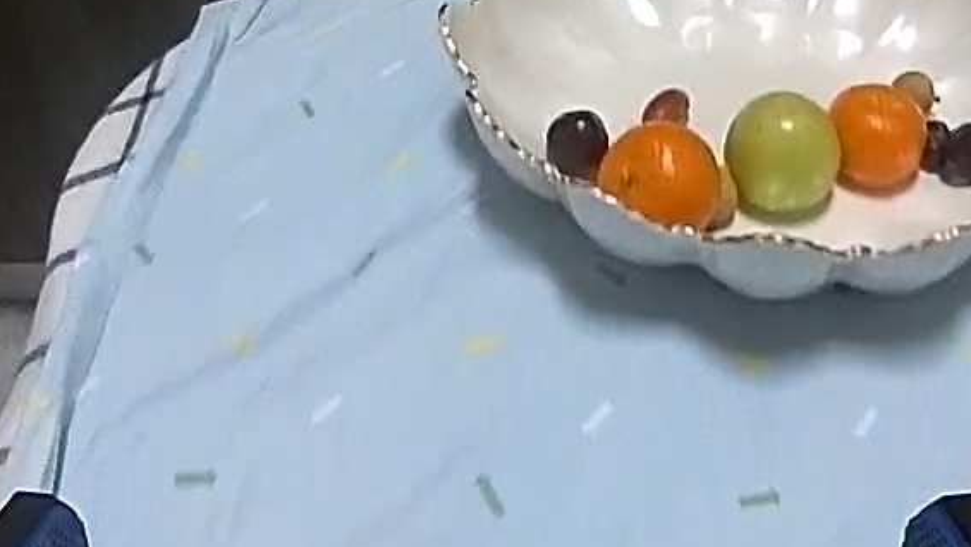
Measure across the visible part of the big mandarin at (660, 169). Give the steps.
Actual size ≈ 4.4 cm
Opposite edges: (612, 145), (718, 198)
Size in pixels = √((718 - 612)² + (198 - 145)²) = 119 px
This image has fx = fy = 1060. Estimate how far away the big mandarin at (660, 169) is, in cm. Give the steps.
Depth = focal length · actual size / size in pixels = 1060 · 4.4 / 119 = 39.2 cm
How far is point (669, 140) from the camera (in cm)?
39.2
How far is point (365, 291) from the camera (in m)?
0.414
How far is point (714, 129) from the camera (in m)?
0.477
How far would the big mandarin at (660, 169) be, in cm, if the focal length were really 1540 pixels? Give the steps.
Depth = focal length · actual size / size in pixels = 1540 · 4.4 / 119 = 56.9 cm
